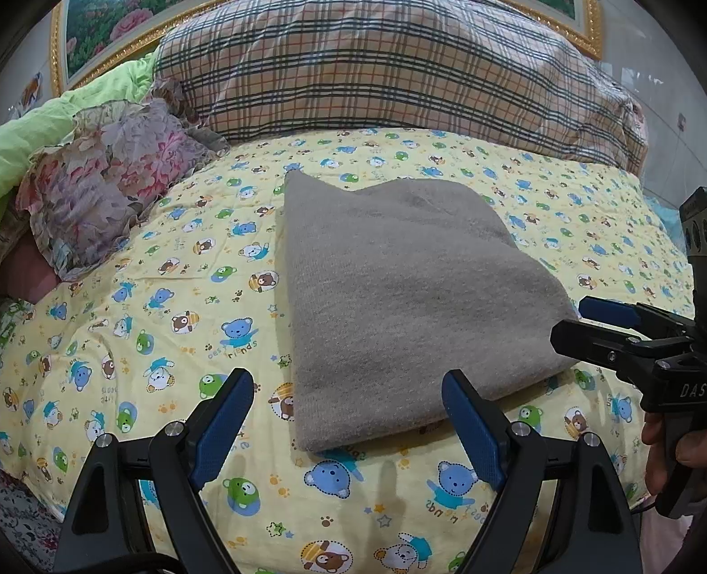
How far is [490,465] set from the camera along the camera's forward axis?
63 millimetres

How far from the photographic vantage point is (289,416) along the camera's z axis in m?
0.18

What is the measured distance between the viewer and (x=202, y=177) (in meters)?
0.45

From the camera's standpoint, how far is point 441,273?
0.20m

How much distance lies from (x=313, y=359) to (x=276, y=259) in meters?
0.17

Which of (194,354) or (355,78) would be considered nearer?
(194,354)

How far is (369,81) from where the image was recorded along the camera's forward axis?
1.550ft

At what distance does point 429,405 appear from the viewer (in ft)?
0.50

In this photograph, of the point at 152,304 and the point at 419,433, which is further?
the point at 152,304

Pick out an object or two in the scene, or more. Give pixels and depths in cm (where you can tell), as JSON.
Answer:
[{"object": "big checked pillow", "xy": [398, 71], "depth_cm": 45.4}, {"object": "flowery frilly cushion", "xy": [110, 184]}]

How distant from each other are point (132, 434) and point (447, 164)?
599 mm

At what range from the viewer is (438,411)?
151 mm

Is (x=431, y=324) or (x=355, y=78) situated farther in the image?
(x=355, y=78)

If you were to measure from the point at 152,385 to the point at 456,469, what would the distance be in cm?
25.2

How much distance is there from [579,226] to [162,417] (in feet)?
2.11

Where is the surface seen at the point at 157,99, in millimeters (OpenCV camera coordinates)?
(-452, -444, 409)

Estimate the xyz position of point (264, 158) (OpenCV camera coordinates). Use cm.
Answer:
(-17.4, -25.6, 48.6)

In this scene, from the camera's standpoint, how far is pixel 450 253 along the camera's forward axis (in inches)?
8.62
